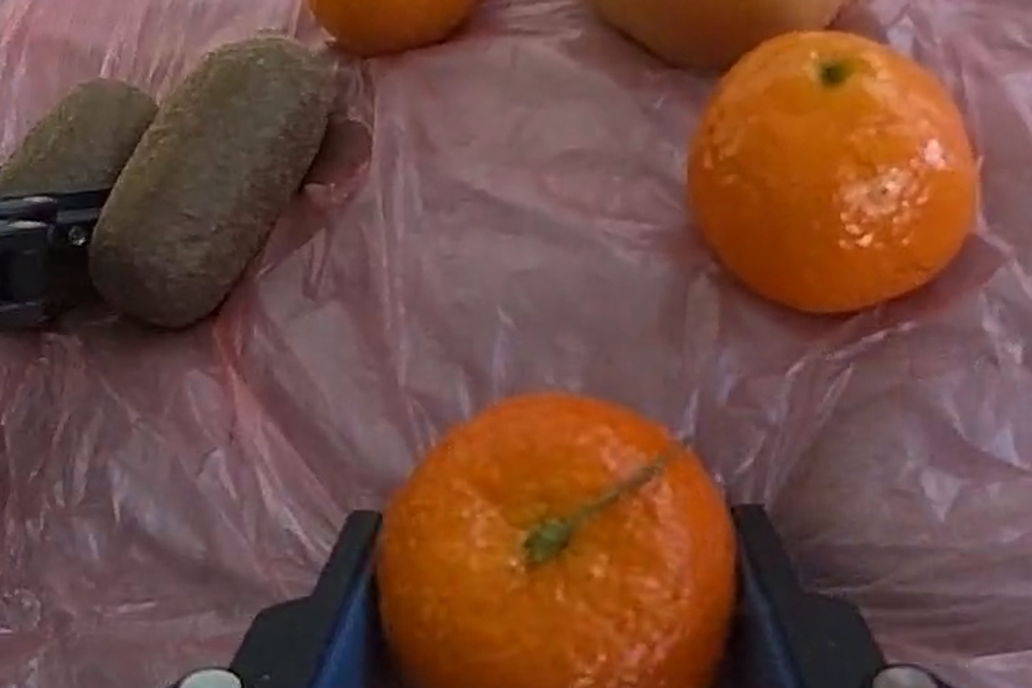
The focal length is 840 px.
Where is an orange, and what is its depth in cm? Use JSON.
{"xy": [560, 551], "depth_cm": 9.0}
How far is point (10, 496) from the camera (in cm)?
13.6
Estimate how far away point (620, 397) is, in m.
0.124
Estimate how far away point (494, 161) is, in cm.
16.0
